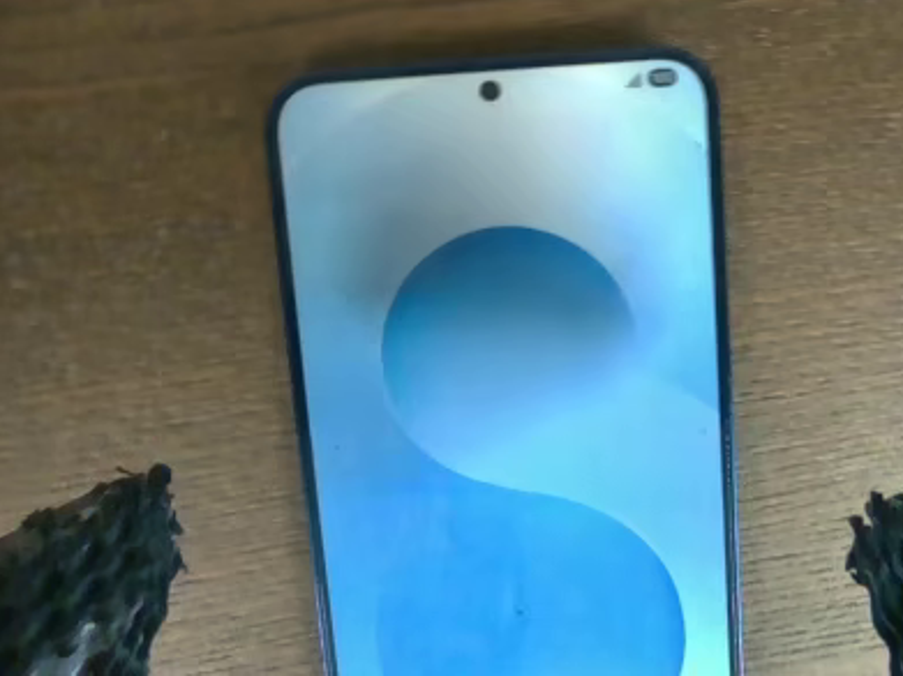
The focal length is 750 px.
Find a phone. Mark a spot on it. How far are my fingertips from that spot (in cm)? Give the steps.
Where the fingertips would meet: pixel (525, 527), depth ≈ 9.5 cm
Phone: pixel (497, 188), depth ≈ 12.6 cm
Ahead = object depth − fingertip depth = 12.6 − 9.5 = 3.1 cm
Right of the fingertips ≈ -0.5 cm
Down from the fingertips ≈ -4.6 cm
Straight-line distance = √(ahead² + right² + down²) = √(3.1² + (-0.5)² + (-4.6)²) = 5.6 cm
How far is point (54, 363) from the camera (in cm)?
13.6
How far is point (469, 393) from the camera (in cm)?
13.1
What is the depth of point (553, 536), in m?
0.134
